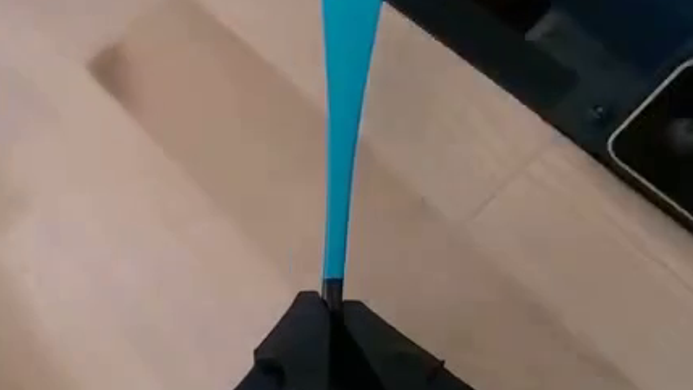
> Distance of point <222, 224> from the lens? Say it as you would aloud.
one hundred sixty-two millimetres
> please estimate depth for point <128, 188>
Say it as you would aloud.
one hundred sixty-eight millimetres
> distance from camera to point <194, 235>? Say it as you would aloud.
one hundred sixty-one millimetres
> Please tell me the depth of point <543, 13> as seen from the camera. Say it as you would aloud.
one hundred eighty-one millimetres
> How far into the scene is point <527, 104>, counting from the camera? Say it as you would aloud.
one hundred seventy-one millimetres
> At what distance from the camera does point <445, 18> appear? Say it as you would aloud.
one hundred eighty-four millimetres
